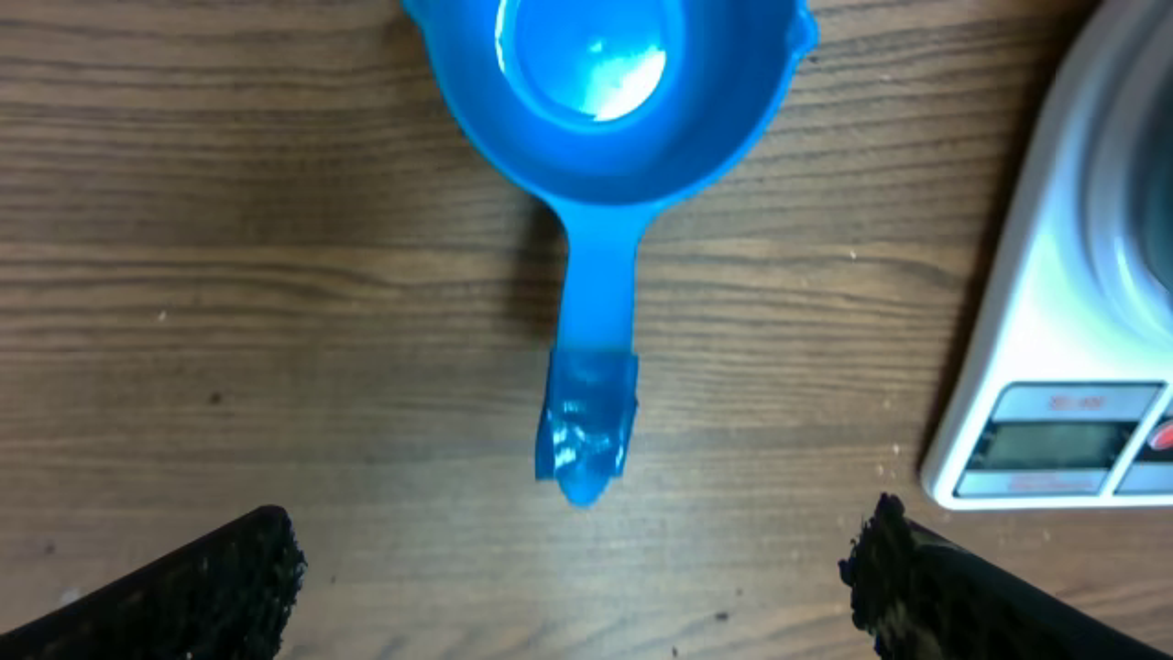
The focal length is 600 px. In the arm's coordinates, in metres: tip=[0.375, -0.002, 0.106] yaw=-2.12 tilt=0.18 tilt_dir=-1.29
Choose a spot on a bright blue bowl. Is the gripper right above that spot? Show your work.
Bright blue bowl: pixel (613, 94)
Spot straight below the gripper: (555, 374)
Error right in the picture ≈ 0.021 m
Error up in the picture ≈ 0.074 m
Picture right, in the arm's axes = (cos(yaw), sin(yaw)) = (cos(-2.12), sin(-2.12)) = (-0.522, -0.853)
Picture up, in the arm's axes = (-sin(yaw), cos(yaw)) = (0.853, -0.522)
Move = error right × picture right + error up × picture up = 0.021 × (-0.522, -0.853) + 0.074 × (0.853, -0.522) = (0.052, -0.057) m
Target = tip + move = (0.375, -0.002) + (0.052, -0.057) = (0.427, -0.059) m
Distance to move = √(0.052² + (-0.057)²) = 0.077 m
Lined up (within 0.02 m)? 0.077 ≥ 0.02, so no
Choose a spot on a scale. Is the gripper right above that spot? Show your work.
Scale: pixel (1052, 440)
Spot straight below the gripper: (555, 374)
Error right in the picture ≈ 0.193 m
Error up in the picture ≈ -0.047 m
Picture right, in the arm's axes = (cos(yaw), sin(yaw)) = (cos(-2.12), sin(-2.12)) = (-0.522, -0.853)
Picture up, in the arm's axes = (-sin(yaw), cos(yaw)) = (0.853, -0.522)
Move = error right × picture right + error up × picture up = 0.193 × (-0.522, -0.853) + (-0.047) × (0.853, -0.522) = (-0.141, -0.140) m
Target = tip + move = (0.375, -0.002) + (-0.141, -0.140) = (0.234, -0.142) m
Distance to move = √((-0.141)² + (-0.140)²) = 0.199 m
Lined up (within 0.02 m)? 0.199 ≥ 0.02, so no
